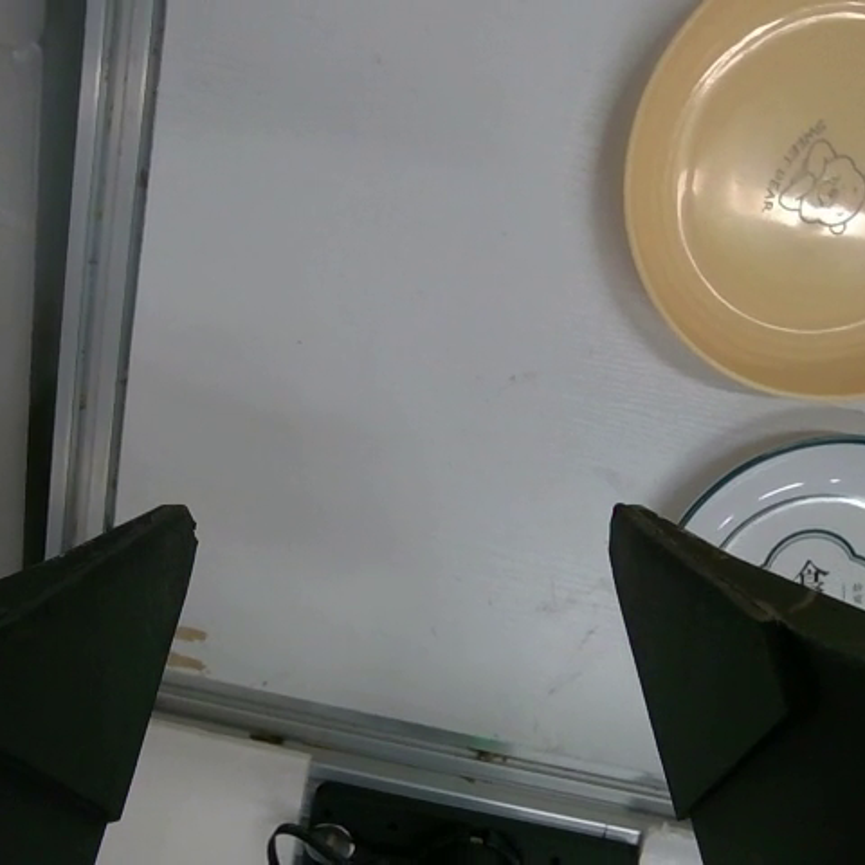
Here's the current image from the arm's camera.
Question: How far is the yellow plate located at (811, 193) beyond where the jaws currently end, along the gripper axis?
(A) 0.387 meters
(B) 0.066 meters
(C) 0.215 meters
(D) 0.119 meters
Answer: C

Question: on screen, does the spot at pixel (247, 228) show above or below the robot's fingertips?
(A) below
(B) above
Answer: B

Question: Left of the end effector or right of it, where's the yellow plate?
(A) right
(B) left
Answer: A

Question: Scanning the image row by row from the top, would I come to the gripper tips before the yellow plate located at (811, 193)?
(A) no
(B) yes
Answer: A

